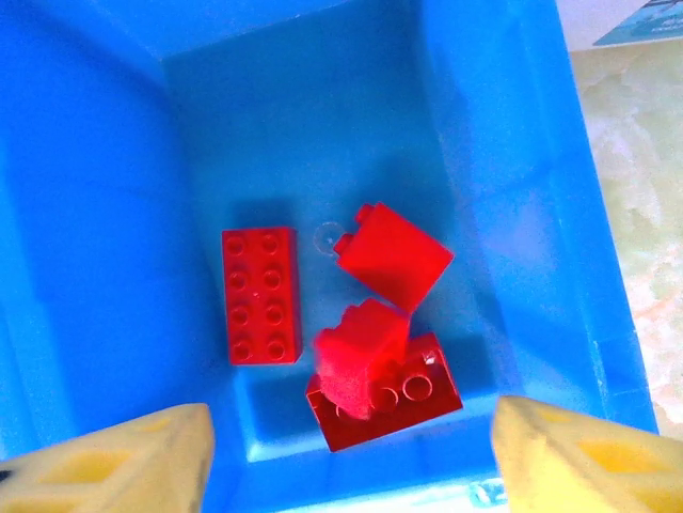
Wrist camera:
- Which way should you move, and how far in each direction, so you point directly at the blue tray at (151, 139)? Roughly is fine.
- left 3 inches, up 2 inches
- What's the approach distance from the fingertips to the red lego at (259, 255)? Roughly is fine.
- about 4 inches
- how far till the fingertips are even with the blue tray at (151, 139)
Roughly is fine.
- about 5 inches
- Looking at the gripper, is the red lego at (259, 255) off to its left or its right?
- left
